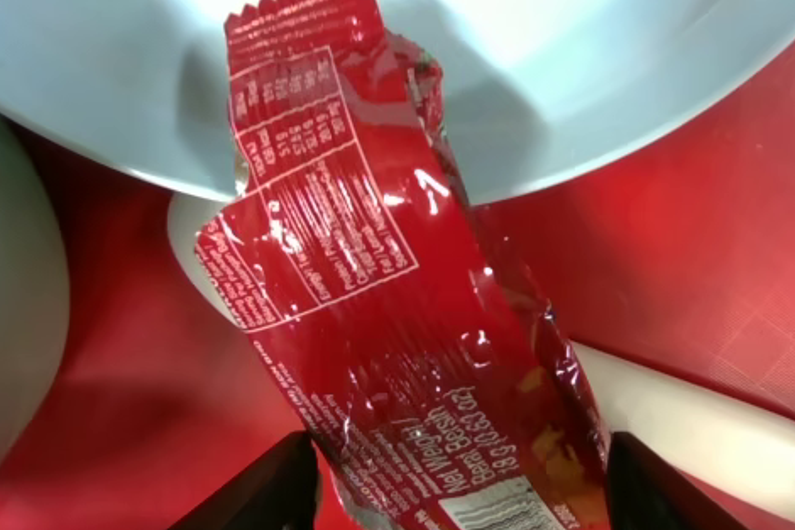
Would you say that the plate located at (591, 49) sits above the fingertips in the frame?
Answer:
yes
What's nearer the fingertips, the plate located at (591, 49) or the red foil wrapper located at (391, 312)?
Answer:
red foil wrapper
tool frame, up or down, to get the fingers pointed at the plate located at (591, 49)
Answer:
up
